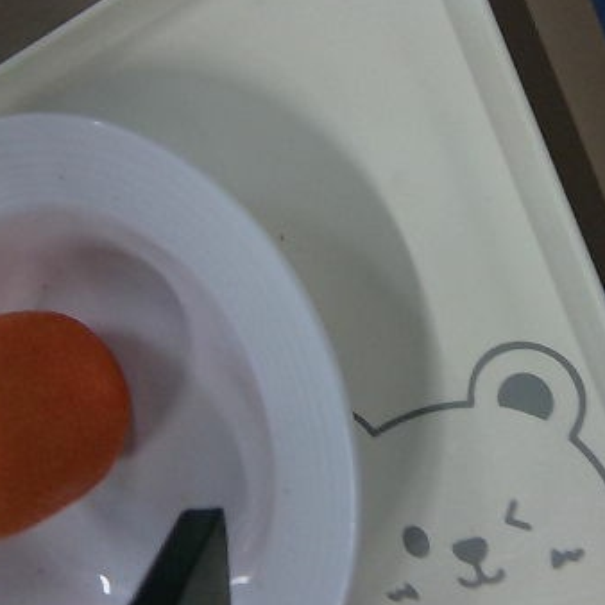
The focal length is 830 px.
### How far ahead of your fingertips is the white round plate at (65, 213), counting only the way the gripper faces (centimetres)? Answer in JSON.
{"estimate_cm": 11.8}

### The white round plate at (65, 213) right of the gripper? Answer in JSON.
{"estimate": false}

